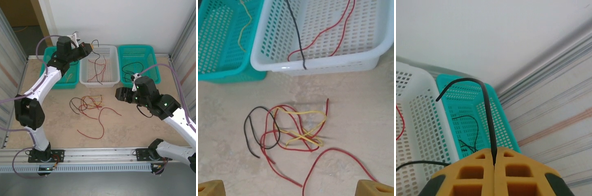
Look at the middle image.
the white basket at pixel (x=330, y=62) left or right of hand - right
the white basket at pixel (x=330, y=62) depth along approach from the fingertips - 24.5 centimeters
